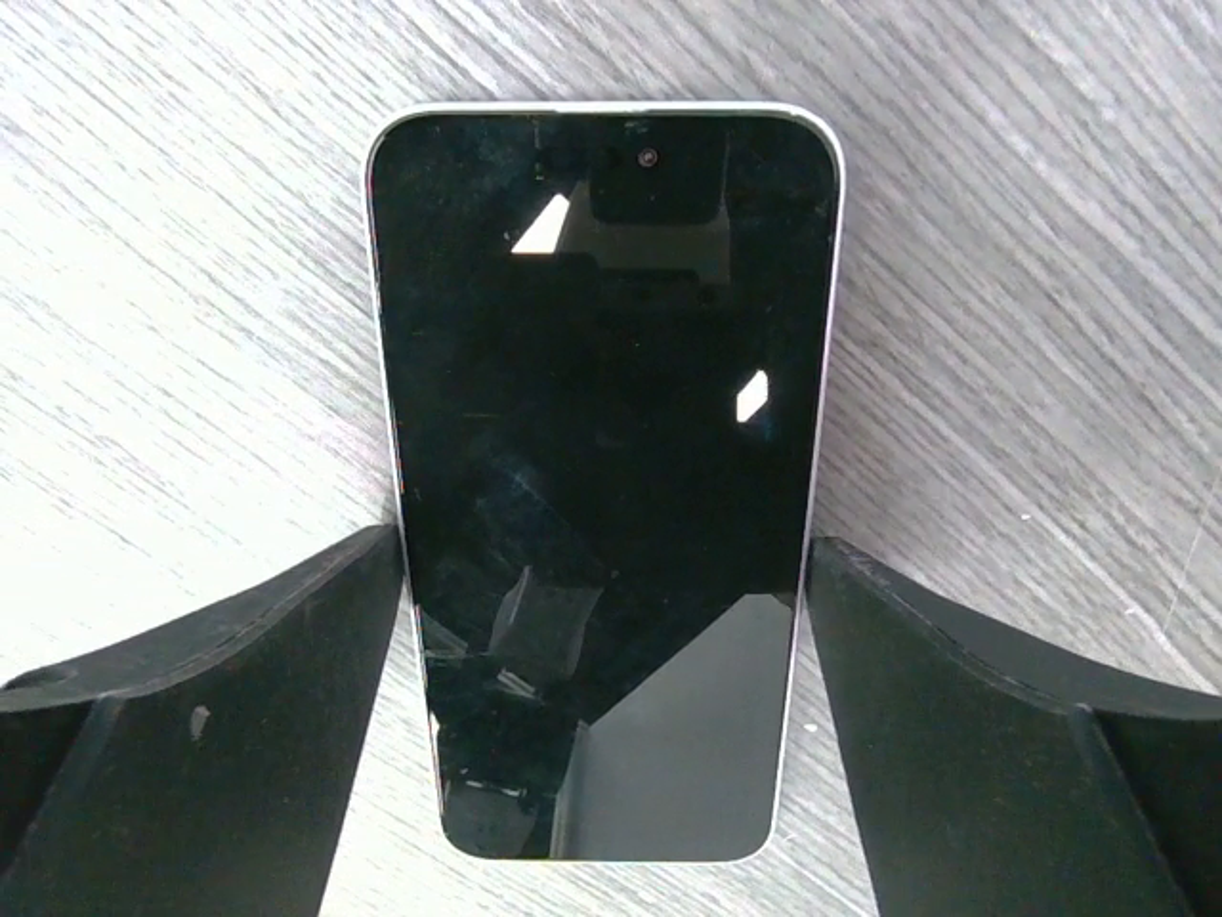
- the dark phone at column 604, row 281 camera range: 12 cm
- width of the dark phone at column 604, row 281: 8 cm
